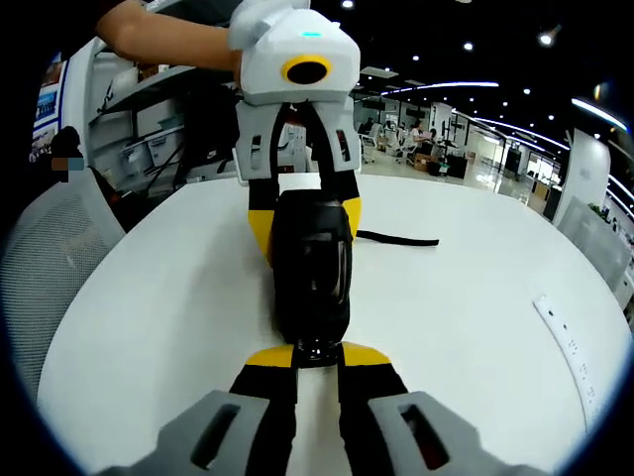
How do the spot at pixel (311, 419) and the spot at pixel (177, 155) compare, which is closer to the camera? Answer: the spot at pixel (311, 419)
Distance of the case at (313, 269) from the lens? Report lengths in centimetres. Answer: about 10.4 cm
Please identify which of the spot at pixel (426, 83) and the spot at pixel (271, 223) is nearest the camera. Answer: the spot at pixel (271, 223)
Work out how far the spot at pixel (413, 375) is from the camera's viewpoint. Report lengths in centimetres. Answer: about 11.0 cm
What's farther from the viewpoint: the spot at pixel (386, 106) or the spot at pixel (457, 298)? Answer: the spot at pixel (386, 106)
